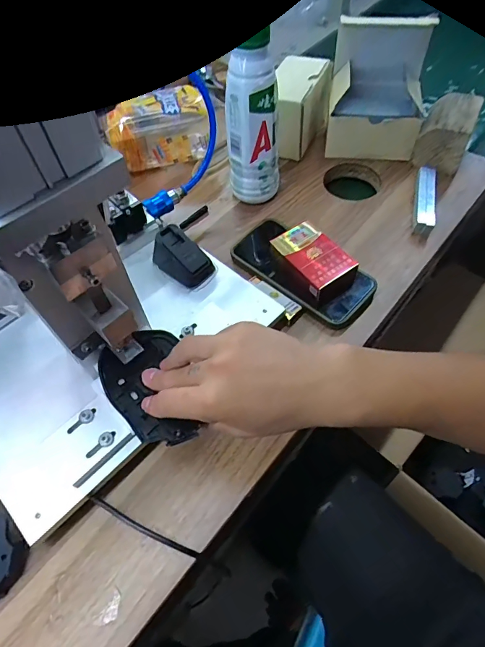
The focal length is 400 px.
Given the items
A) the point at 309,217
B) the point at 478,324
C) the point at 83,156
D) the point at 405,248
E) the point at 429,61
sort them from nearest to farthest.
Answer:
the point at 83,156, the point at 405,248, the point at 309,217, the point at 429,61, the point at 478,324

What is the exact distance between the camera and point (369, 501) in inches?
21.84

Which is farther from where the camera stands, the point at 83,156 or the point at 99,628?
the point at 99,628

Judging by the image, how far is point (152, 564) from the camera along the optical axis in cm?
32.2

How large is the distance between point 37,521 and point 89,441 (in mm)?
69

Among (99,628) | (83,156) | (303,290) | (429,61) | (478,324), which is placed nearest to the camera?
(83,156)

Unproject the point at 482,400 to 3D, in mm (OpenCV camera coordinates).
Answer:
(176, 56, 296)

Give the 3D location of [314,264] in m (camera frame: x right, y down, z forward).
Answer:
(0.077, -0.063, 0.433)

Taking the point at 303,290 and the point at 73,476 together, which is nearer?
the point at 73,476

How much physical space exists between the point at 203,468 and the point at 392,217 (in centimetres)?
38.7

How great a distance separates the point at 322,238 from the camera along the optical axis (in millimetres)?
451

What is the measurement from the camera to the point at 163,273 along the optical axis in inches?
17.76

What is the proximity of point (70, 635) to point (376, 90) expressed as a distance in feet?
2.162

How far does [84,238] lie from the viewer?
238mm

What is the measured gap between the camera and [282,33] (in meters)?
0.827

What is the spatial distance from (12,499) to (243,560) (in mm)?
698

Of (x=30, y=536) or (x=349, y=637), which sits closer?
(x=30, y=536)

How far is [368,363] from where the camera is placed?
28.1cm

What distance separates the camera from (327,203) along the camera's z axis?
538 mm

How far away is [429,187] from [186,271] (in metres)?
0.328

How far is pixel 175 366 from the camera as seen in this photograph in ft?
1.034

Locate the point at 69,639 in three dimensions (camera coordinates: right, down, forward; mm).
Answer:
(-128, 233, 298)

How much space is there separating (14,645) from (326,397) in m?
0.293
